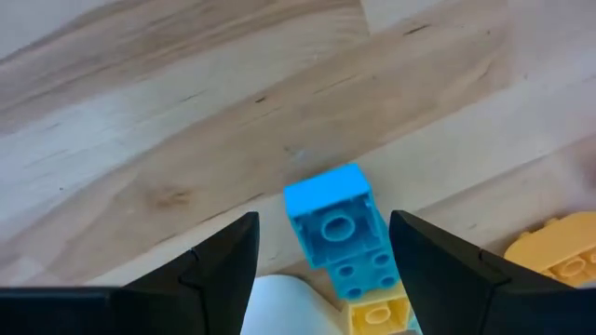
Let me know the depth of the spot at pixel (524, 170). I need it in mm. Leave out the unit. 146
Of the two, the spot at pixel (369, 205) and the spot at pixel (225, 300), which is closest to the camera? spot at pixel (225, 300)
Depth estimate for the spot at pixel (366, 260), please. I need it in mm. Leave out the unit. 131
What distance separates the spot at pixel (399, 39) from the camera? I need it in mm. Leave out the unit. 105
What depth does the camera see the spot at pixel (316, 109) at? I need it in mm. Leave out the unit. 115
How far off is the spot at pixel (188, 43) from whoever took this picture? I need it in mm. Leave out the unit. 97
